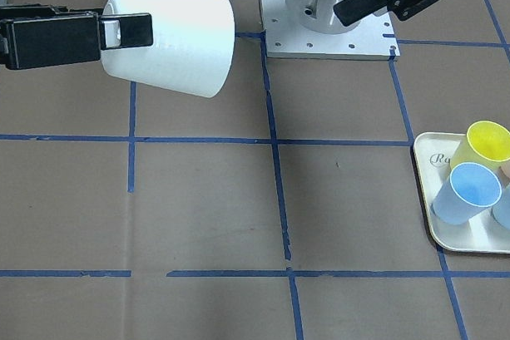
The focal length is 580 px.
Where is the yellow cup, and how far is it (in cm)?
(487, 143), 93.9 cm
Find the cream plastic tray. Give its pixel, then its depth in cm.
(434, 153), 98.0 cm
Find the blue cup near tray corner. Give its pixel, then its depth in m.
(469, 187), 0.906 m
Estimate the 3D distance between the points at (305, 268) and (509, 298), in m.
0.30
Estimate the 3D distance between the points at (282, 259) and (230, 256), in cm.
7.9
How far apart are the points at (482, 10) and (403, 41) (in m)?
0.20
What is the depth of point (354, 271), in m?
0.87
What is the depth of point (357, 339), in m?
0.82
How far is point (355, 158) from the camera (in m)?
0.97
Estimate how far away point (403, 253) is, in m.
0.89
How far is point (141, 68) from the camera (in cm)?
41.8
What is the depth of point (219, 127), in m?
0.99
